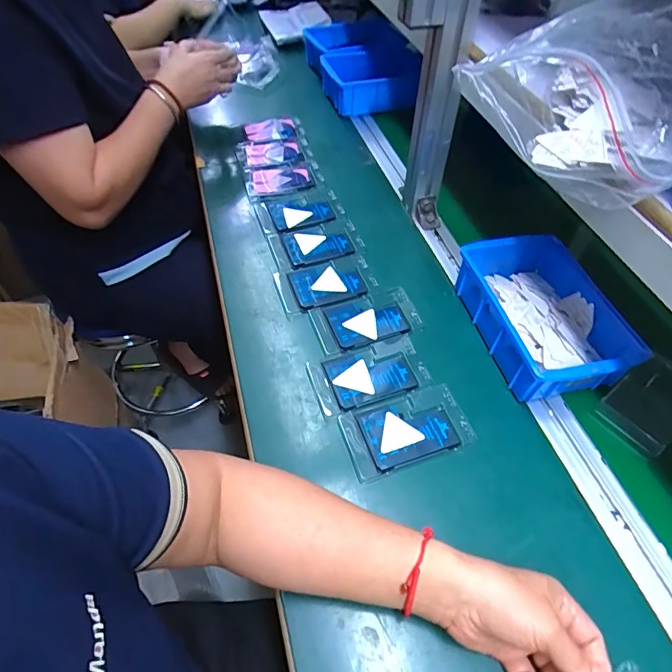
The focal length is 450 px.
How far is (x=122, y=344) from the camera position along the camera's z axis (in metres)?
0.93

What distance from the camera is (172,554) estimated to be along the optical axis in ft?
1.15

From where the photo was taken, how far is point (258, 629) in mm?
531

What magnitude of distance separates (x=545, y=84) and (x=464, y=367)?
0.28 metres

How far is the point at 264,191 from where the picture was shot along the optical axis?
2.422 feet

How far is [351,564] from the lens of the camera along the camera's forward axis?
1.123 ft

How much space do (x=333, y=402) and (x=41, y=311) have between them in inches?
26.23

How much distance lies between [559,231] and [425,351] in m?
0.47

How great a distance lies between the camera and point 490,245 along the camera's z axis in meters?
0.55

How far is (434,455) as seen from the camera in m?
0.45

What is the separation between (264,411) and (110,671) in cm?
28.6

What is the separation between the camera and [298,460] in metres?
0.46

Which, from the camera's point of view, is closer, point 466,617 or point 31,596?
point 31,596

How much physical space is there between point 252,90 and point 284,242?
43.9 cm

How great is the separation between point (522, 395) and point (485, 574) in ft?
0.69

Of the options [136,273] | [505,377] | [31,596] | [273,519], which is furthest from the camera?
[136,273]

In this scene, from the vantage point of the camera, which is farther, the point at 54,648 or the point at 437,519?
the point at 437,519

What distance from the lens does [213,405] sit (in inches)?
48.07

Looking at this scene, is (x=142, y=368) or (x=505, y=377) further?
(x=142, y=368)

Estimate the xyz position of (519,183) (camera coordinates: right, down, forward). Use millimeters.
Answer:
(310, -258, 765)

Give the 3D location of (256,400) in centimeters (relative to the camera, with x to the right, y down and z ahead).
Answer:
(-8.7, 7.1, 49.9)

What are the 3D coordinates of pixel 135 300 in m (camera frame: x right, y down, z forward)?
(-0.388, -0.069, 0.874)

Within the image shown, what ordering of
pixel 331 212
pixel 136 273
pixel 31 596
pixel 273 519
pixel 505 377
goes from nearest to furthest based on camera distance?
pixel 31 596
pixel 273 519
pixel 505 377
pixel 331 212
pixel 136 273
